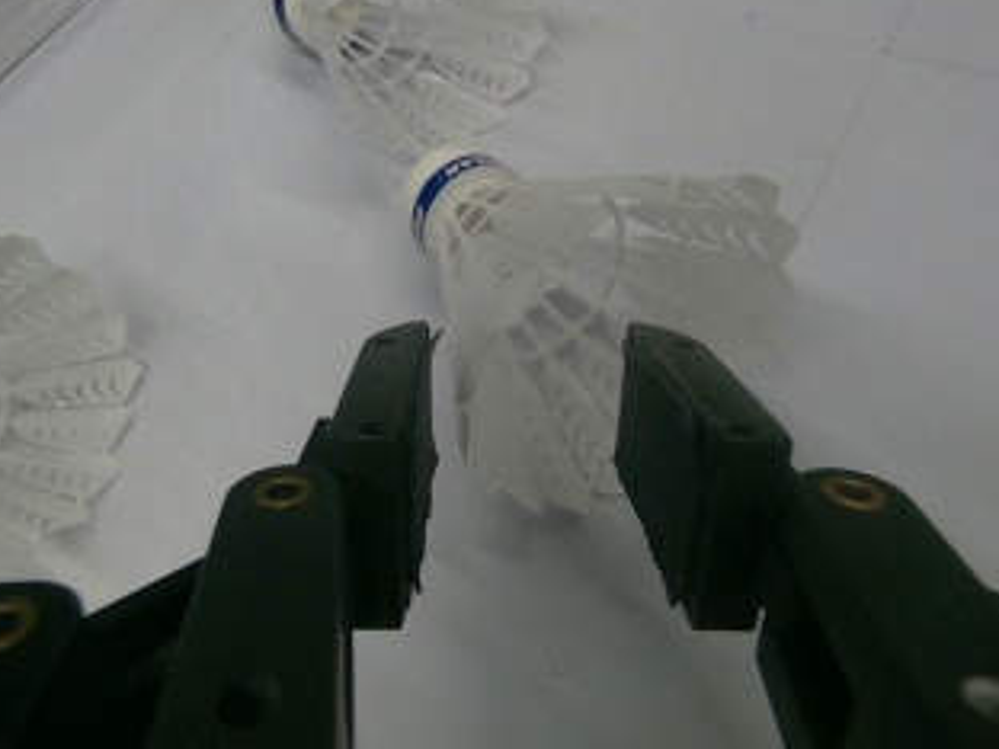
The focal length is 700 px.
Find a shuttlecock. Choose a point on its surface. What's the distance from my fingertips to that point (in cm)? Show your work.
Where the fingertips would meet: at (527, 418), depth ≈ 11.2 cm
Shuttlecock: at (571, 260), depth ≈ 13.0 cm
Ahead = object depth - fingertip depth = 13.0 - 11.2 = 1.8 cm
Right of the fingertips ≈ 1.0 cm
Down from the fingertips ≈ -2.8 cm
Straight-line distance = sqrt(ahead^2 + right^2 + down^2) = sqrt(1.8^2 + 1.0^2 + (-2.8)^2) = 3.5 cm
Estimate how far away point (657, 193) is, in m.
0.127
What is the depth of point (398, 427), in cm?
7.8
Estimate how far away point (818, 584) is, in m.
0.064
